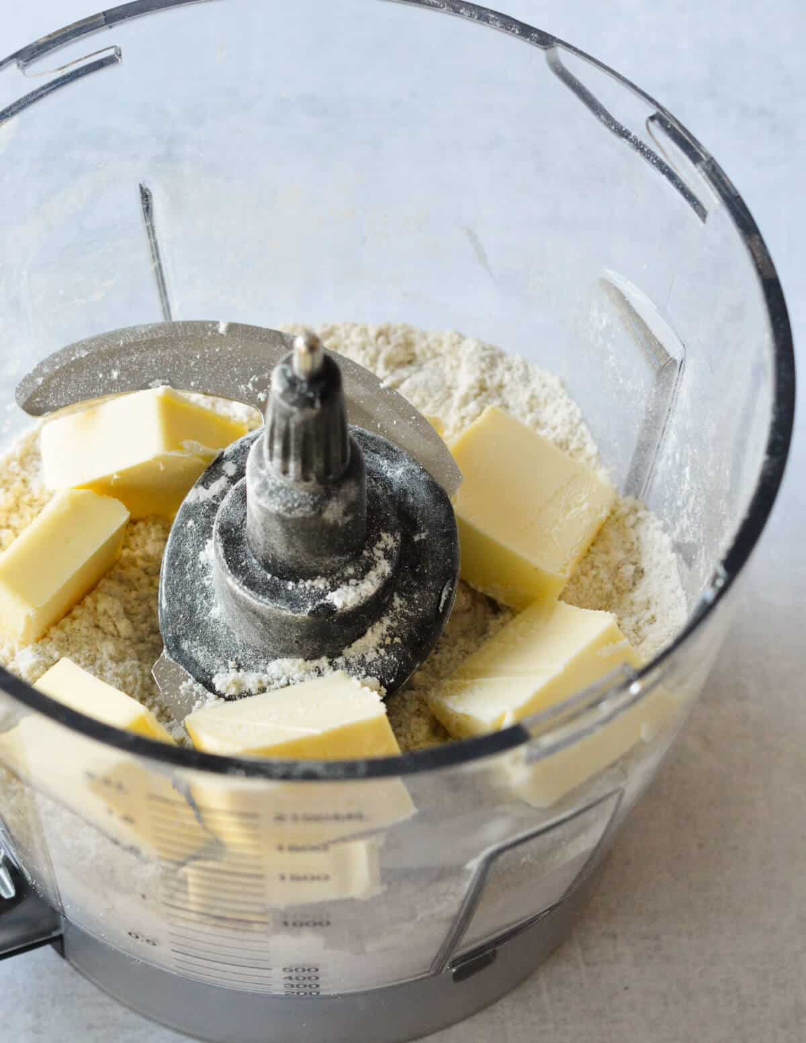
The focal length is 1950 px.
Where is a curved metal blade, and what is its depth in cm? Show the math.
Position in the image: (223, 379)
Edge pixels: (48, 356), (436, 432)
Apparent size = √((436 − 48)² + (432 − 356)²) = 395 px
True size ≈ 10.2 cm
Distance from the camera = focal length × true size / apparent size = 1950 × 10.2 / 395 = 50.4 cm
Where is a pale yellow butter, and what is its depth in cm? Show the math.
Position in the image: (299, 722)
Edge pixels: (185, 726), (387, 720)
Apparent size = √((387 − 185)² + (726 − 720)²) = 202 px
True size ≈ 4.3 cm
Distance from the camera = focal length × true size / apparent size = 1950 × 4.3 / 202 = 41.5 cm
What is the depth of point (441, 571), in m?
0.474
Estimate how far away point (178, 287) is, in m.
0.583
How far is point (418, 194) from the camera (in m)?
0.566
